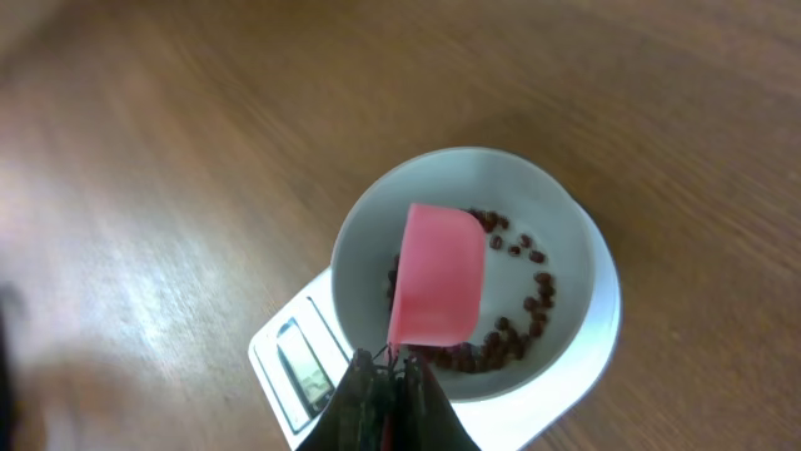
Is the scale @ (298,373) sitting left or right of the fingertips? Left.
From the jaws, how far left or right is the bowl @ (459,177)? 1.3 inches to the right.
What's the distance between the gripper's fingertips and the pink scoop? 1.1 inches.
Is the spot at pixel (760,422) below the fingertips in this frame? Yes.
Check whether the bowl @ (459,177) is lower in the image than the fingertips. No.
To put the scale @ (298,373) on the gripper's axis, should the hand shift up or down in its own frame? Down.
